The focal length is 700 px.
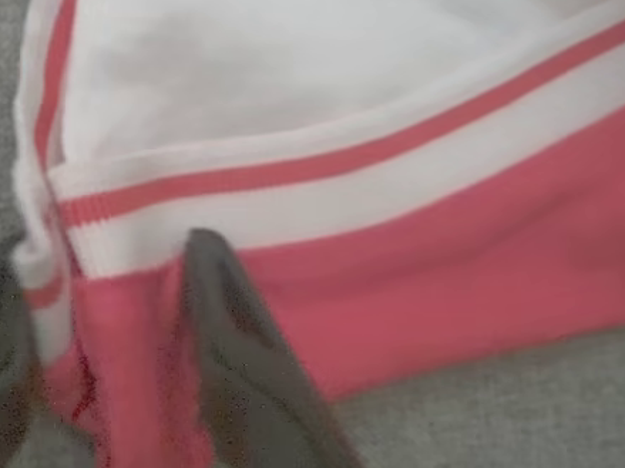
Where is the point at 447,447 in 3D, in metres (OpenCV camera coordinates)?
(0.020, 0.034, 0.123)

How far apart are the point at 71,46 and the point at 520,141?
0.07 metres

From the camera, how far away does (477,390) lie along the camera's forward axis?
12.6 centimetres

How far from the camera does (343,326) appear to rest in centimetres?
11.2

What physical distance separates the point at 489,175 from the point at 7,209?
75 millimetres

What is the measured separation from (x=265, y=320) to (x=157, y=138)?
3.2cm

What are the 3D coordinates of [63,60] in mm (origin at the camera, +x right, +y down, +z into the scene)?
(-35, -25, 94)

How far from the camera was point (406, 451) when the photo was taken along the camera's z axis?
119mm

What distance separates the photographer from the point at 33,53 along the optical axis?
0.09m

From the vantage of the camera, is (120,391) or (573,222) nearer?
(120,391)

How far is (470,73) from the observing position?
0.400 ft

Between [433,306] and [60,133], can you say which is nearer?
[60,133]

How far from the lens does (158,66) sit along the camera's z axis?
9.9 cm

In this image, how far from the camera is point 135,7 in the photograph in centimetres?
9.7

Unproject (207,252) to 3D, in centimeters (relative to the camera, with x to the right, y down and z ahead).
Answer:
(-1.4, 0.2, 9.3)

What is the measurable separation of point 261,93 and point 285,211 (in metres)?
0.02

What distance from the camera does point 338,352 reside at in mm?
111

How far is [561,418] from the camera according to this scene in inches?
5.25

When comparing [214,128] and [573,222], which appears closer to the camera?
[214,128]

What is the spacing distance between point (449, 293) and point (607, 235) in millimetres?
30
